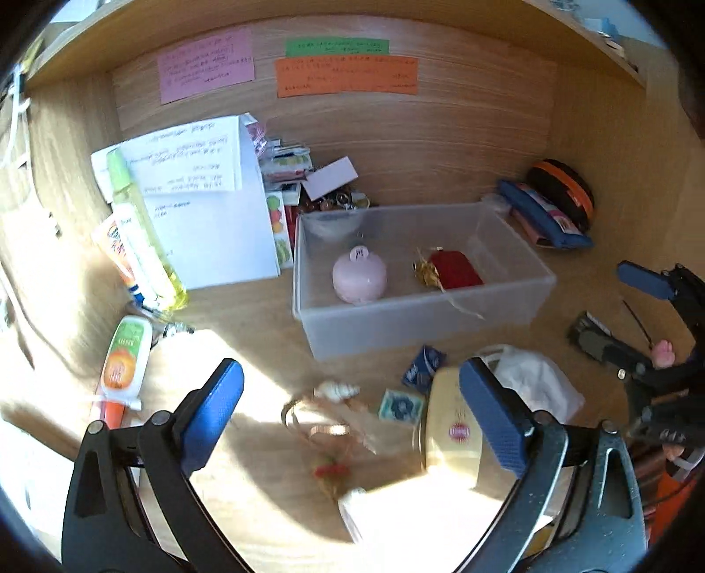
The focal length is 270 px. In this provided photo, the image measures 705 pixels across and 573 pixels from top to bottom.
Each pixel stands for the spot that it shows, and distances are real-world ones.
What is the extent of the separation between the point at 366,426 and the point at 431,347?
10.0 centimetres

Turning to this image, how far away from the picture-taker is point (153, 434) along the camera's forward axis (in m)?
0.054

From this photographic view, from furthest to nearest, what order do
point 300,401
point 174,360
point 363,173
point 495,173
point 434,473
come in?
point 495,173, point 363,173, point 174,360, point 300,401, point 434,473

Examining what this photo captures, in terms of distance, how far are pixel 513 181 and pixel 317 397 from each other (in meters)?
0.544

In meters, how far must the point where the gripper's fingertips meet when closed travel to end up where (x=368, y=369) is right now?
0.126

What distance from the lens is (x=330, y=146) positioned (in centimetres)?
37.3

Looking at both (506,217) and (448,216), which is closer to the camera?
(448,216)

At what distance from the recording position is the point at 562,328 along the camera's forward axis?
10.52 inches

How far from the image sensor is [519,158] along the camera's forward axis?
43.4 cm

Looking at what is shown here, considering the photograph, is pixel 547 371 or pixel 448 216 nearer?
pixel 547 371

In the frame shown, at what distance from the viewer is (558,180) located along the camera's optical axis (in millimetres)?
356

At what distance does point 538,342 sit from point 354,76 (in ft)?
1.394

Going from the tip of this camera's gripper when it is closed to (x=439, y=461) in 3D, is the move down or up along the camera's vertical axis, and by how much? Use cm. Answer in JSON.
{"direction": "down", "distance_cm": 9.6}

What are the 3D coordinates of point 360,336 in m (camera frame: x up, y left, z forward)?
(-0.044, -0.006, 0.236)

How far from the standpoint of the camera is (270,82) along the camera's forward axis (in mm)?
285

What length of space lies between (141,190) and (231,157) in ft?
0.404

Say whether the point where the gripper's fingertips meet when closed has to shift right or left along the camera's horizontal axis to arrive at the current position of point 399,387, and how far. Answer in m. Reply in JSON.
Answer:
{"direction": "right", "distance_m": 0.042}

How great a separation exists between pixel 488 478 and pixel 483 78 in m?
0.547

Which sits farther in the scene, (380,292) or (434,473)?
(380,292)

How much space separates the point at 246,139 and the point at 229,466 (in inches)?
11.53

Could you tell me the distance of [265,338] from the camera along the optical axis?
27.5cm

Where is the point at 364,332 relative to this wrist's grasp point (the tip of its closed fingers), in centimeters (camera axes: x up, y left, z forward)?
(-0.6, -1.0, 10.1)

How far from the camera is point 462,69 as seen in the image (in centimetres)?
30.9

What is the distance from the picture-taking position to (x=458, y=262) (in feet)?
1.121

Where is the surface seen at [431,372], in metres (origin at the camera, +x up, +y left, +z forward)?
(-0.080, -0.072, 0.234)

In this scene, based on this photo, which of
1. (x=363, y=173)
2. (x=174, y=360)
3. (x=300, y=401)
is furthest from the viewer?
(x=363, y=173)

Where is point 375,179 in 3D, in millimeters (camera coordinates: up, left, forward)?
(176, -36, 424)
